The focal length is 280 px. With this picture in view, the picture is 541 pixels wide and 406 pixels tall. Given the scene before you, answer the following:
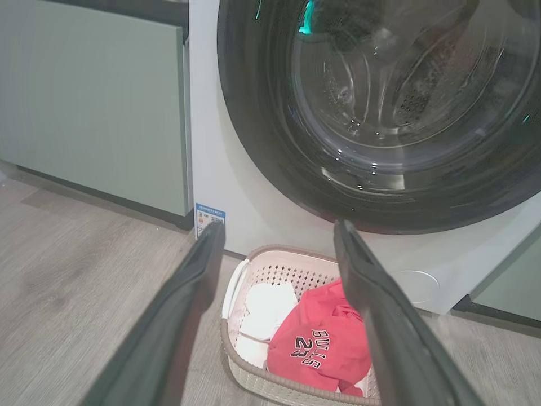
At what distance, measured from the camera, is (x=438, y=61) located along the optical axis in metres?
0.363

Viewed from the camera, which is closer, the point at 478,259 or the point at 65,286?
the point at 478,259

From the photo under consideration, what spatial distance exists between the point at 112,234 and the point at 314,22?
2.167 feet

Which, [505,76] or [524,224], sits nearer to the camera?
[505,76]

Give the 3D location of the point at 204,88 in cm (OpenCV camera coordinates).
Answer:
(-10.3, -18.1, 44.9)

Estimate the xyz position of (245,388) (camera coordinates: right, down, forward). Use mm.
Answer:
(-44, 325, 466)

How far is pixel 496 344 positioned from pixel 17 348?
39.28 inches

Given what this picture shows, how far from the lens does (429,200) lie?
41.2 cm

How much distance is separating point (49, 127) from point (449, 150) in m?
0.790

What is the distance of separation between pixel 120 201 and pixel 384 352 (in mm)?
770

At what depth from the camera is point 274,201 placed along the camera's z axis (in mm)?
541

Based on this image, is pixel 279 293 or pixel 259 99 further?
pixel 279 293

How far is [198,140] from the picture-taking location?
51.0cm

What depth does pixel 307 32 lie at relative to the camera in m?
0.380

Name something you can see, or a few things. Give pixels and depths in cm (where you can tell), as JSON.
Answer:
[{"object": "blue label", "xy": [209, 216]}, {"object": "washing machine door", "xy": [276, 164], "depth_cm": 45.3}, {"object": "basket", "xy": [288, 267], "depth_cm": 55.8}]

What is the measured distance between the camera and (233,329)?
47.9 cm

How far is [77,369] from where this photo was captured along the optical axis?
46.6 centimetres

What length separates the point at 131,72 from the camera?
48.7 centimetres
